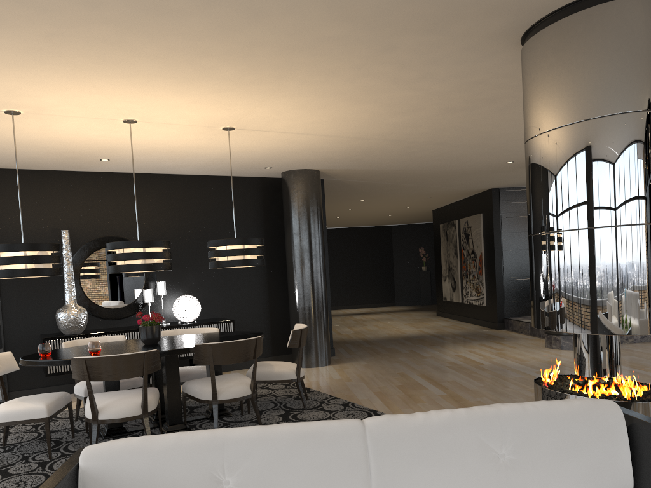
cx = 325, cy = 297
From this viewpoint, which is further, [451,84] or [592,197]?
[451,84]

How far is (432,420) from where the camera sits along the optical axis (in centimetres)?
199

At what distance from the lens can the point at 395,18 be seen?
318cm

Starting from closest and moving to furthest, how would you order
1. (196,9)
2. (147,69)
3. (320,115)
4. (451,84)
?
(196,9), (147,69), (451,84), (320,115)

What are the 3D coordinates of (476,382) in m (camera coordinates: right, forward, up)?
(1.67, 6.22, -0.94)

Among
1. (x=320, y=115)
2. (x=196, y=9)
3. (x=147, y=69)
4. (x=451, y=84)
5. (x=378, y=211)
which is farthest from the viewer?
(x=378, y=211)

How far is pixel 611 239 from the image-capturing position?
9.98ft

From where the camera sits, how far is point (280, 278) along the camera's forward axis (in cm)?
825

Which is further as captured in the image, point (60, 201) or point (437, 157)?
point (437, 157)

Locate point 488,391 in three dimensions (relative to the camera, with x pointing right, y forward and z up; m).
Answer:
(1.68, 5.79, -0.96)

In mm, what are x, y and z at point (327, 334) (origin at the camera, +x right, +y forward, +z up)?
(31, 7924, -520)

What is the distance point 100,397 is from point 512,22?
3.90m

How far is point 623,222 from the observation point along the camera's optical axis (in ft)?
9.86

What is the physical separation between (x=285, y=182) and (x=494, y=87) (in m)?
3.75

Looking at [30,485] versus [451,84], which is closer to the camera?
[30,485]

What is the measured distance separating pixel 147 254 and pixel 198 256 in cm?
294

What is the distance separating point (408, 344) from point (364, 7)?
711 centimetres

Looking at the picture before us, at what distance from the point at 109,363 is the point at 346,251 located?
15.0m

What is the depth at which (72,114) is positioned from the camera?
4.61 meters

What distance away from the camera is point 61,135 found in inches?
207

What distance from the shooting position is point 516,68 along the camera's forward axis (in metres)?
4.12

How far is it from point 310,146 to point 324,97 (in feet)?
5.77

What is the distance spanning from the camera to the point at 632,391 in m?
3.14
